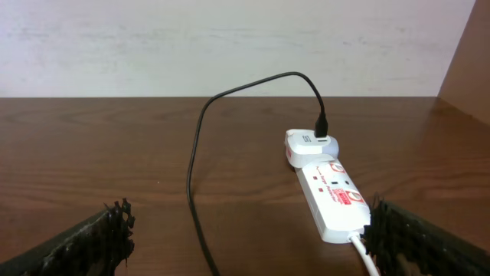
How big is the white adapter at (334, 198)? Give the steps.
Actual size ≈ 15.2 cm
Endpoints: (305, 129), (351, 237)
Apparent size = √((351 − 305)² + (237 − 129)²) = 117 px
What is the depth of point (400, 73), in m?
0.621
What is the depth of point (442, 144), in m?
0.452
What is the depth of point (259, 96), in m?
0.630
